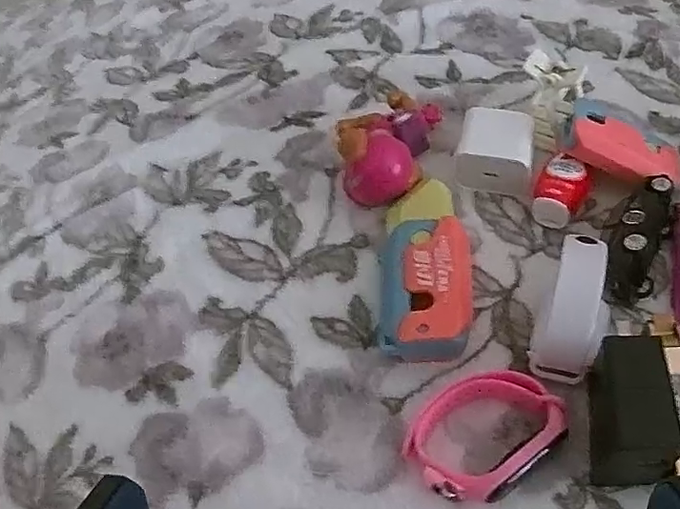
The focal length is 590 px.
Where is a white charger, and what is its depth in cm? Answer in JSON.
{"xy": [494, 147], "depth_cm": 30.0}
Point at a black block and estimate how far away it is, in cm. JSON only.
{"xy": [632, 412], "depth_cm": 20.3}
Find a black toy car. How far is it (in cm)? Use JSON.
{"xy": [639, 240], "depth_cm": 25.2}
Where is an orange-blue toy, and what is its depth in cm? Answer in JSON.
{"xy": [424, 283], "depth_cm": 26.5}
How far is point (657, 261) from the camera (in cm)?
28.3
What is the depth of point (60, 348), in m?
0.293
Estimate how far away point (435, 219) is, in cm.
28.7
